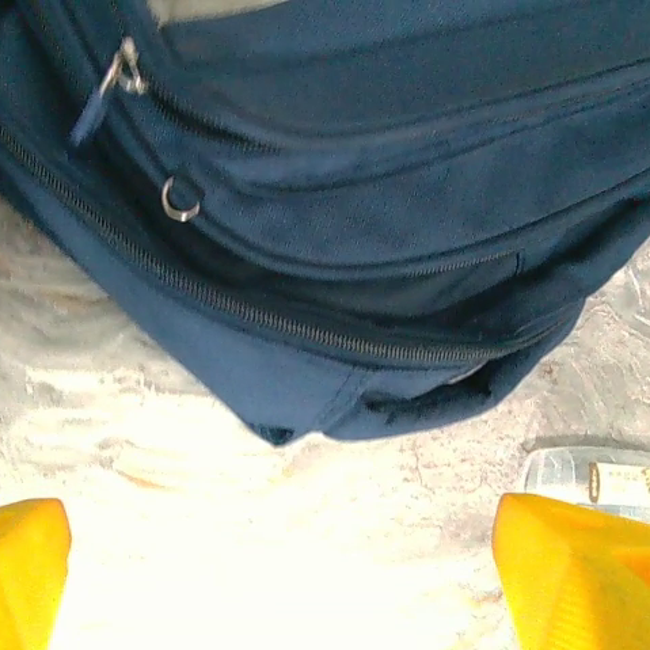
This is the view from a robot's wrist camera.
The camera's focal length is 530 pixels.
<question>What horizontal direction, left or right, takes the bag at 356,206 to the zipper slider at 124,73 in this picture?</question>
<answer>Left</answer>
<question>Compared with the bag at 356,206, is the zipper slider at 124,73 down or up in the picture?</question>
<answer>Up</answer>
